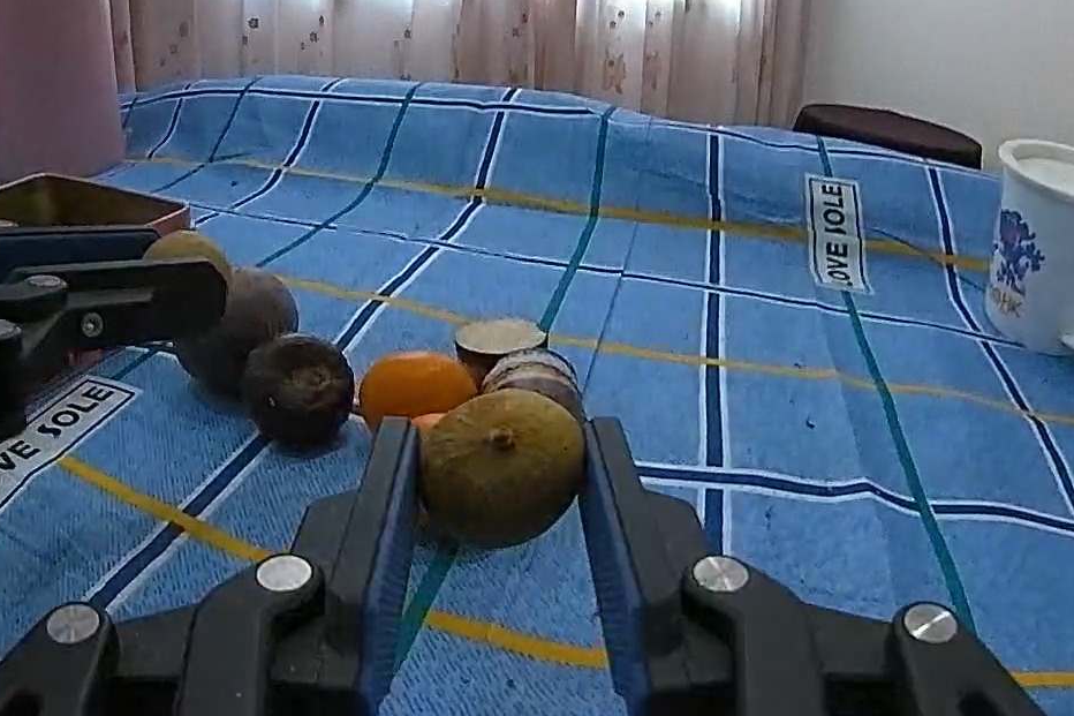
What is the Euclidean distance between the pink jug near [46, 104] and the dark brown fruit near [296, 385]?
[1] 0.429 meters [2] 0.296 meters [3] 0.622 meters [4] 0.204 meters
1
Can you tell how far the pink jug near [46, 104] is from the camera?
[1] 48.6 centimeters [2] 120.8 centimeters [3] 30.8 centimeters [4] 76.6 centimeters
1
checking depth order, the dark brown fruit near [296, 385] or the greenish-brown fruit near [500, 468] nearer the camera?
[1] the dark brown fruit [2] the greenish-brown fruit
2
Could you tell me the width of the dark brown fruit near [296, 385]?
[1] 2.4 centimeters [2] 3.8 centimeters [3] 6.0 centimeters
2
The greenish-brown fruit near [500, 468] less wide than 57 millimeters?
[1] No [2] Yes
2
